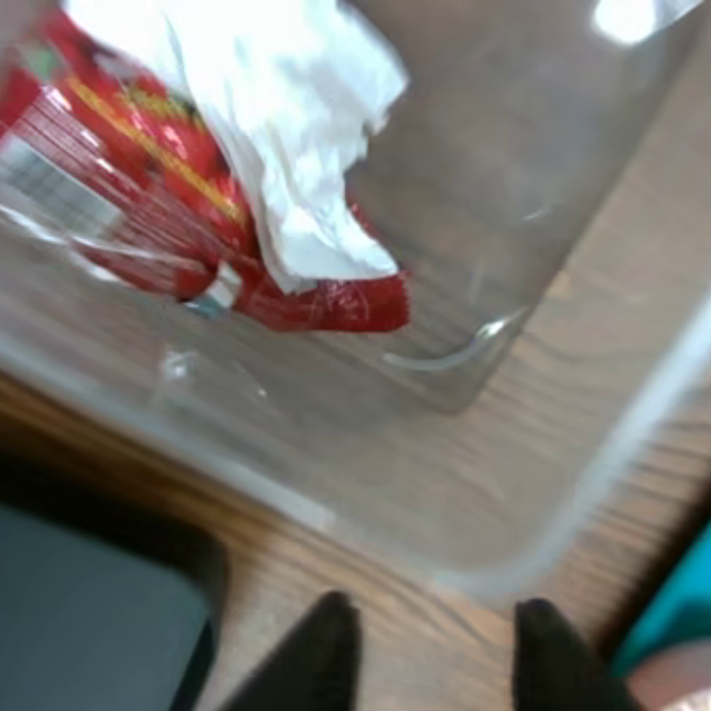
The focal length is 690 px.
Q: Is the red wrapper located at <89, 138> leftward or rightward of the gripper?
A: Left for the red wrapper located at <89, 138>.
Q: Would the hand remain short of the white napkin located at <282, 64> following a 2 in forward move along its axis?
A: yes
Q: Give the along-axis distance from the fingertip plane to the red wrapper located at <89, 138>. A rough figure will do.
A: 0.14 m from the fingertips.
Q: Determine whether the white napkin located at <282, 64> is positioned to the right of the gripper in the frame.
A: no
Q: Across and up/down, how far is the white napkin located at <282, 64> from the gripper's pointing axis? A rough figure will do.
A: It's 0.04 m left and 0.07 m up in the gripper's frame.
